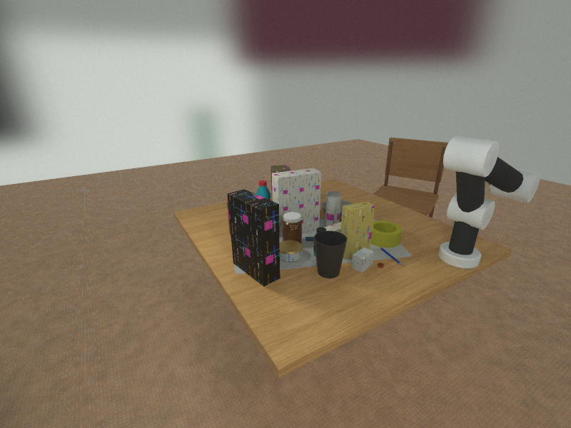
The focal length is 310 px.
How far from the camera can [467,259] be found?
0.901m

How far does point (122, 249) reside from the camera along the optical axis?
100.13 inches

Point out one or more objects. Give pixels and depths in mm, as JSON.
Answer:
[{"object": "box", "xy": [255, 235], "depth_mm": 802}, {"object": "can", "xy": [290, 250], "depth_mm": 946}]

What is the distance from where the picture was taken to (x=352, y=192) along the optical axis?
1.521m

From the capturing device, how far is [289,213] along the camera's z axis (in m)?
1.024

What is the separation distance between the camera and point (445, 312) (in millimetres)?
1844

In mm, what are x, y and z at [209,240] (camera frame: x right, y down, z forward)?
(-267, 91, 1087)

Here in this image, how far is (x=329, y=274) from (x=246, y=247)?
24.3 centimetres

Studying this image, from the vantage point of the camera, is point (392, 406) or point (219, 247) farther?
point (392, 406)

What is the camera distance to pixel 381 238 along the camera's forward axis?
1.020 m

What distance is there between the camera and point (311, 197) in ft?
3.572

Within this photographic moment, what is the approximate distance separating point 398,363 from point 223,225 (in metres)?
1.100

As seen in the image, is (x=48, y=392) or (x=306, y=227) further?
(x=48, y=392)

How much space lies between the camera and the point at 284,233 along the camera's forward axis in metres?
1.017

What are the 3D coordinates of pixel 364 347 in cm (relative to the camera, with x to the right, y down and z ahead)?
(41.0, 69.2, 160.9)

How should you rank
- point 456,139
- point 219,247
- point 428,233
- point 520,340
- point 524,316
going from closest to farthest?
point 456,139 < point 219,247 < point 428,233 < point 520,340 < point 524,316

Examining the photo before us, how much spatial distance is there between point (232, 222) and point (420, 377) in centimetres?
121.5

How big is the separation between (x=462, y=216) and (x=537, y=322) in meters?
1.423
